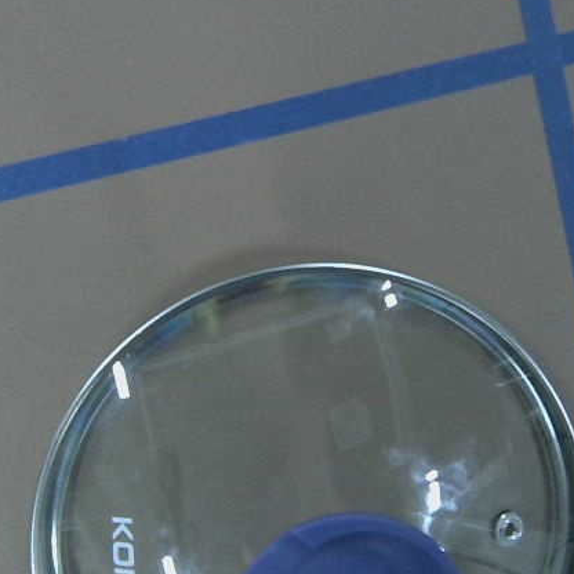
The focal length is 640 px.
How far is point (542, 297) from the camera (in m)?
0.21
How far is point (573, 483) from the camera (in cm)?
21.6
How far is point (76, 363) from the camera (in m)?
0.20
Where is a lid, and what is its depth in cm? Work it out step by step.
Pixel: (293, 396)
Endpoints: (60, 431), (571, 431)
Size in pixels = 571 - 60 = 511 px
True size ≈ 16.7 cm
Distance = focal length · true size / size in pixels = 640 · 16.7 / 511 = 20.9 cm
